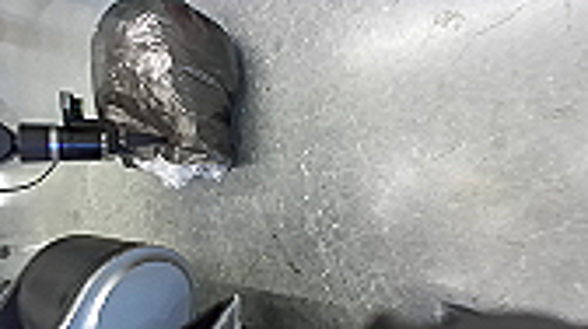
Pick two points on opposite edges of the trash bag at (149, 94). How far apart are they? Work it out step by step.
Physical span ≈ 24.2 cm
Edges: (96, 94), (236, 94)
Span in the image = 236 − 96 = 140 px
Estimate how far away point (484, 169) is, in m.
0.379
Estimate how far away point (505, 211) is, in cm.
36.6
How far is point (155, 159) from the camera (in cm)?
55.9
